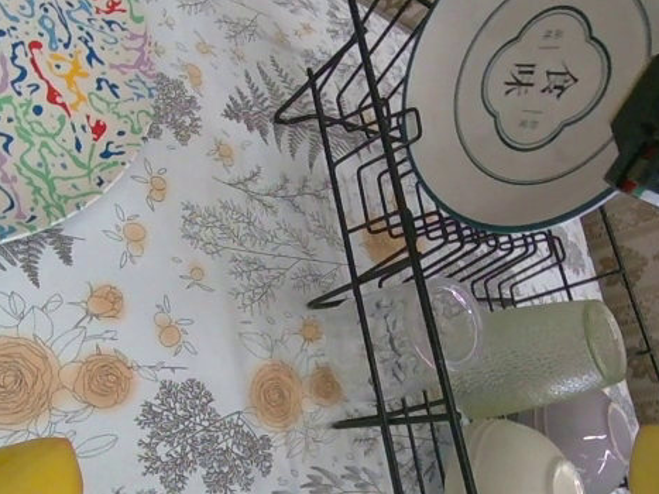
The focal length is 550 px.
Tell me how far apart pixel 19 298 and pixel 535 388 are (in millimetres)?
313

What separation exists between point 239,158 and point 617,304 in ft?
2.22

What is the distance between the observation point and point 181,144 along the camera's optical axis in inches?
13.82

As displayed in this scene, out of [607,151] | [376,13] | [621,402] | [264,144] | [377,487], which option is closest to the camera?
[607,151]

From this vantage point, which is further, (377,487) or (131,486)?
(377,487)

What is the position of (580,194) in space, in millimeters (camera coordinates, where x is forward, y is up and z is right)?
(298, 29, 138)

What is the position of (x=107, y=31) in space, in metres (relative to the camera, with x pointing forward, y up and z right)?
(0.321, 0.124, -0.128)

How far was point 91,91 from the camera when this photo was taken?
0.30 metres

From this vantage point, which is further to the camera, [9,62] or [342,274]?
[342,274]

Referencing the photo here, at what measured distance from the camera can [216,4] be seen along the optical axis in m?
0.42

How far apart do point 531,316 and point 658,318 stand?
0.53 meters

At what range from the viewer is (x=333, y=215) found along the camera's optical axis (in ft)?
1.41

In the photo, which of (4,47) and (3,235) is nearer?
(3,235)

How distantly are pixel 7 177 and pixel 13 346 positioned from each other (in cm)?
7.8

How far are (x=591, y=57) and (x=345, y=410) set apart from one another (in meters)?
0.27

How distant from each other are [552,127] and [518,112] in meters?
0.03

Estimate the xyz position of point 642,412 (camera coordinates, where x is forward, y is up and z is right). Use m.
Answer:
(0.768, -0.238, 0.449)

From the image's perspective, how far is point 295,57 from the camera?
466 millimetres

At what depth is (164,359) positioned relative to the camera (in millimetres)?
295

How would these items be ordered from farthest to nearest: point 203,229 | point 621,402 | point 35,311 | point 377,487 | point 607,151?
point 621,402 > point 377,487 > point 203,229 > point 607,151 > point 35,311

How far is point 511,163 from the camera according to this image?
1.127 feet

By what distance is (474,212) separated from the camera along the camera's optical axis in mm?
346

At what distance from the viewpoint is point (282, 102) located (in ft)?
1.42
